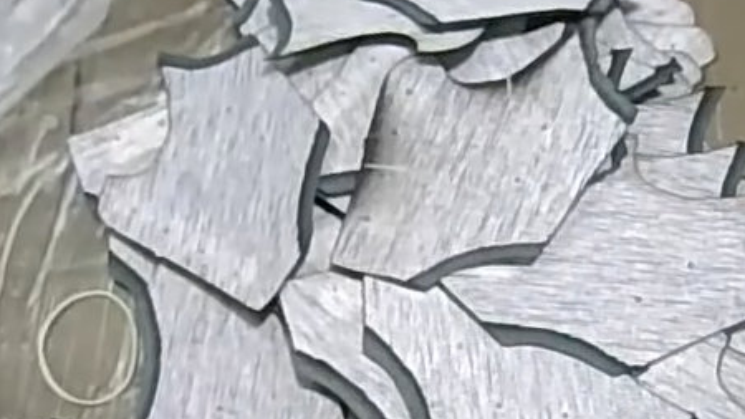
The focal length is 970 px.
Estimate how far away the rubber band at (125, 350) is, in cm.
43.0
